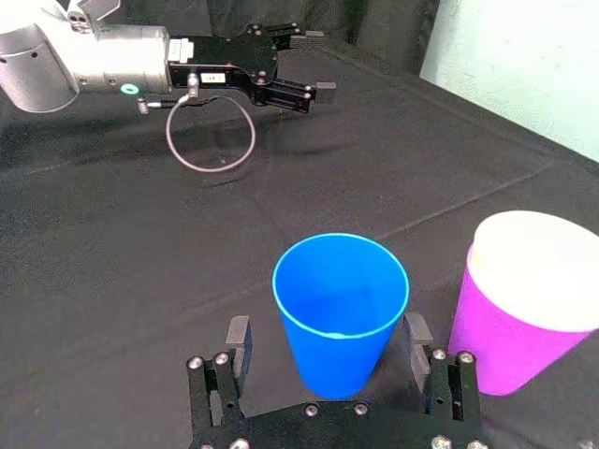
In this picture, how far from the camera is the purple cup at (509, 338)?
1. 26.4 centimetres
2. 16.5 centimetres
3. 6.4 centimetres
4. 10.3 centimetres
2
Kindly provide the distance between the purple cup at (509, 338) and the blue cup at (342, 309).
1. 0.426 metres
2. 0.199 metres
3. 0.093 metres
3
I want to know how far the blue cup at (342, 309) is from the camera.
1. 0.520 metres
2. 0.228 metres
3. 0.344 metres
2
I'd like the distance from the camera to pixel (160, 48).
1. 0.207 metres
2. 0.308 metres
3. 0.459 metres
2
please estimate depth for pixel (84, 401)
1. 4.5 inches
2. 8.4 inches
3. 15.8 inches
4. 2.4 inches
2
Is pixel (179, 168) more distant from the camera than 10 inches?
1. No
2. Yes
2
